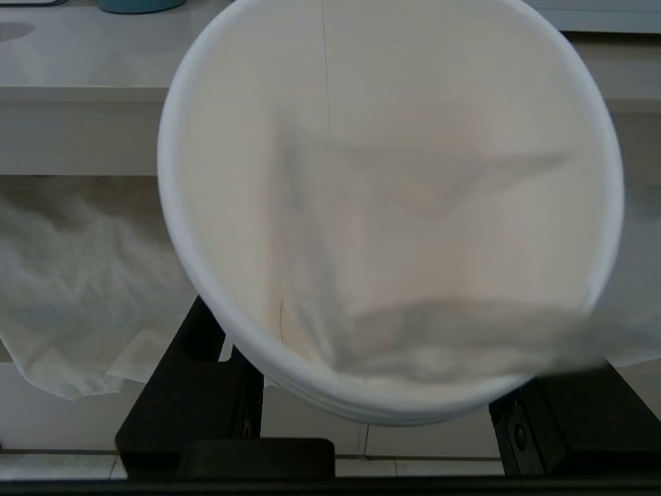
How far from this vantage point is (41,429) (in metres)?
0.940

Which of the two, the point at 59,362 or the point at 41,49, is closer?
the point at 41,49

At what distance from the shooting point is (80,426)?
3.043ft

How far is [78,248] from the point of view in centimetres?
72.8

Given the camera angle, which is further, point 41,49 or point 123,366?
point 123,366

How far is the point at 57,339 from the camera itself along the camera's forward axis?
775mm

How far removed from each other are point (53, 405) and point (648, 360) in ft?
3.624

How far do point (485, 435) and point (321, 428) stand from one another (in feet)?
1.141

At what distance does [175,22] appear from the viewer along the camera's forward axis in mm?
553

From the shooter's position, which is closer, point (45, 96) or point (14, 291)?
point (45, 96)

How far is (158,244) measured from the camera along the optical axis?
0.706 metres

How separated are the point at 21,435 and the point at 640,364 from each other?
1243mm

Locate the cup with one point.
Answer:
(389,173)

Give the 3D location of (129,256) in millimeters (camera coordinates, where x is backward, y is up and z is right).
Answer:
(-717, -13, -320)

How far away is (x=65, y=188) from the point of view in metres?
0.784

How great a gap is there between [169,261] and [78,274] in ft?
0.548

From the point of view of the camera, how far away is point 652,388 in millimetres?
801

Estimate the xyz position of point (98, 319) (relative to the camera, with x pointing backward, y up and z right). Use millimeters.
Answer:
(-781, -125, -405)
